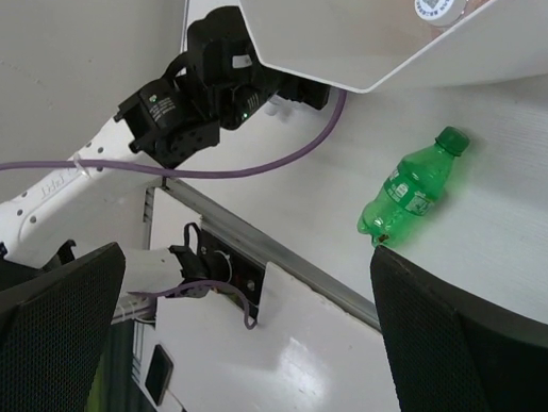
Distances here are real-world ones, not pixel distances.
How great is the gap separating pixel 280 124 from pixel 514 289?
39.7 centimetres

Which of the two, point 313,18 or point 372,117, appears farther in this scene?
point 372,117

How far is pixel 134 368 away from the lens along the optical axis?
118.5cm

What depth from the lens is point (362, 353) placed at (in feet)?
1.949

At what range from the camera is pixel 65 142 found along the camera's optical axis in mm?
821

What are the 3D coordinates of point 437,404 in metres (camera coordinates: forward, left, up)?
(0.093, -0.036, -0.044)

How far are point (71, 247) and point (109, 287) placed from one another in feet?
1.424

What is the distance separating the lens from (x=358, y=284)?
0.593m

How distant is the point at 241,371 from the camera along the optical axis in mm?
809

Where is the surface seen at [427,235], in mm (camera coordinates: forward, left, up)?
(512, -187, -36)

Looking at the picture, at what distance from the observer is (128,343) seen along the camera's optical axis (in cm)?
122.8

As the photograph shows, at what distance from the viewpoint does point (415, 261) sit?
20.71 inches

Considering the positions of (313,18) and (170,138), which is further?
(170,138)

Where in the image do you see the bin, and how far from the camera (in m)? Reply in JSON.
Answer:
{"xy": [349, 14], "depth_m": 0.359}

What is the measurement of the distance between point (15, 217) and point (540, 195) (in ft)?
1.748

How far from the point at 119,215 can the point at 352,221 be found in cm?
61.8

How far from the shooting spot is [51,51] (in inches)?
29.29

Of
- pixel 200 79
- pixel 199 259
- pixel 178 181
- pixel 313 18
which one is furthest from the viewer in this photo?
pixel 178 181
